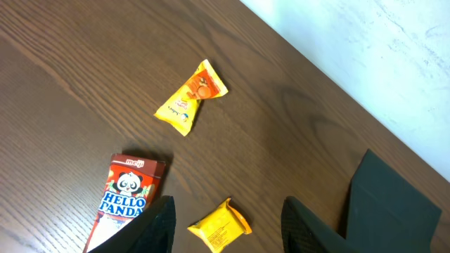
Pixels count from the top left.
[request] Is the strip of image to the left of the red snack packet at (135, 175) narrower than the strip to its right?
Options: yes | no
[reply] yes
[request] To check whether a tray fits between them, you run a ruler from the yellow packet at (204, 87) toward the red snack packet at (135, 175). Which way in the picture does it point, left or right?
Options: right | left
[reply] left
